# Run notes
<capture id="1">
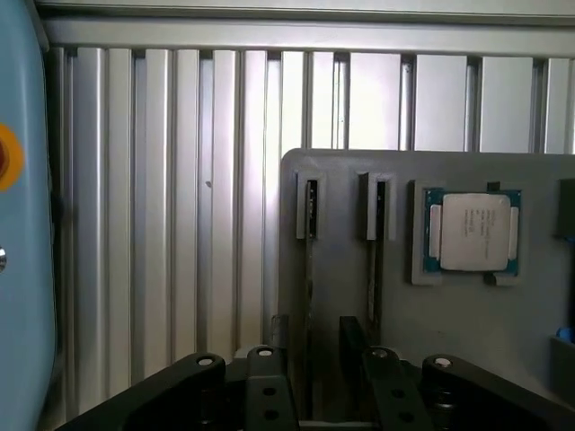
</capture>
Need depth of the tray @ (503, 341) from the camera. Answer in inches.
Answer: 8.1
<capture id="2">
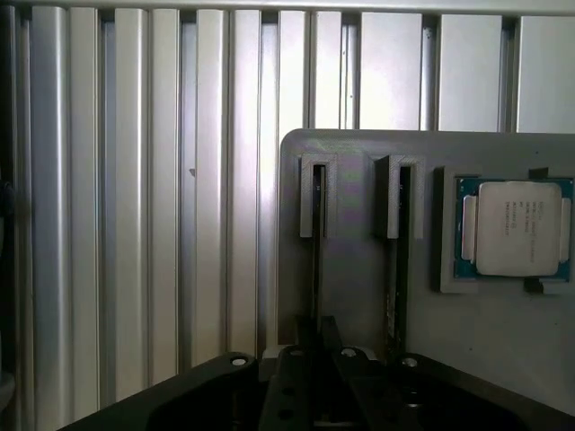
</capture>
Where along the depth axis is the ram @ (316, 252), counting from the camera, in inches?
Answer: 6.5
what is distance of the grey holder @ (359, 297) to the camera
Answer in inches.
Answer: 6.6
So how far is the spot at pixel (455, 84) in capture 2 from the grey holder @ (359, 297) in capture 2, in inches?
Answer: 4.5
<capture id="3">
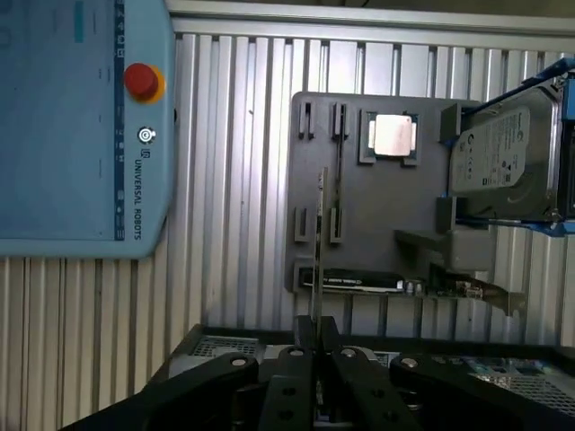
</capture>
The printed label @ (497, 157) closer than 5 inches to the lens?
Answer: No.
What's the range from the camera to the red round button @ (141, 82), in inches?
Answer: 12.7
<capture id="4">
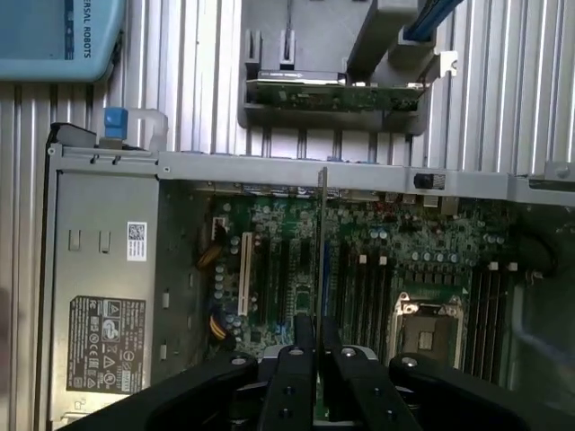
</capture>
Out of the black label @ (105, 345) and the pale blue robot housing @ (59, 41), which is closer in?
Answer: black label
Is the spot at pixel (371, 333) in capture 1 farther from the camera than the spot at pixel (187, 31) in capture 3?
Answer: No.
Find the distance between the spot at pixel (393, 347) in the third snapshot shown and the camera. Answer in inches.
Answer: 14.9
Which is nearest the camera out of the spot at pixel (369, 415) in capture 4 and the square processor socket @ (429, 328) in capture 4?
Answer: spot at pixel (369, 415) in capture 4
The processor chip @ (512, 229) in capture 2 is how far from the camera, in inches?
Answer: 6.1
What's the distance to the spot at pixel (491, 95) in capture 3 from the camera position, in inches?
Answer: 15.2
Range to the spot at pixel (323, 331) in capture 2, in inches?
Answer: 5.2
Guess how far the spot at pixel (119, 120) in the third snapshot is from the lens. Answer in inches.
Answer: 13.6
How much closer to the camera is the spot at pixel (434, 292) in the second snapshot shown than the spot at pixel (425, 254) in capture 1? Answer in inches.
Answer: 1.0
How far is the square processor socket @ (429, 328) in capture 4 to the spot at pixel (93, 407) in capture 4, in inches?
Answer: 12.4
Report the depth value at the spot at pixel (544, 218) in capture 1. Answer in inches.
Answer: 8.0
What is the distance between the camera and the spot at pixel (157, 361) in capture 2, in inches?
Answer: 7.0
